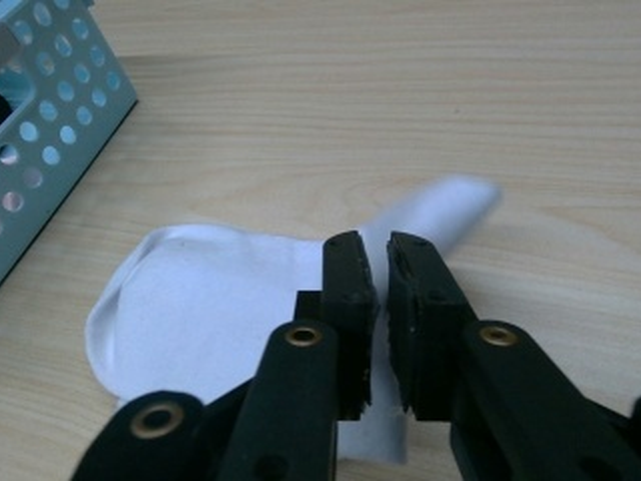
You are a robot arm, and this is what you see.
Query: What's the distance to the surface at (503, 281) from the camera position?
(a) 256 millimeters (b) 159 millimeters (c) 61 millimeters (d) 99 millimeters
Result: (b)
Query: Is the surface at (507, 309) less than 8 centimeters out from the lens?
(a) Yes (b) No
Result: (b)
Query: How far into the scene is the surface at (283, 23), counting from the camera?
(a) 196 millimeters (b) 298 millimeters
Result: (b)
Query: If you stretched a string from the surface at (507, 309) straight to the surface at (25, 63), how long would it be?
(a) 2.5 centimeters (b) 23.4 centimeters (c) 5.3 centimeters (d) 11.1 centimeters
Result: (b)
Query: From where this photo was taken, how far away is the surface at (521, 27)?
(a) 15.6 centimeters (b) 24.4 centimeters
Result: (b)
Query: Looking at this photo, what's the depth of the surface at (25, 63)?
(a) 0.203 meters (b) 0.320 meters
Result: (a)
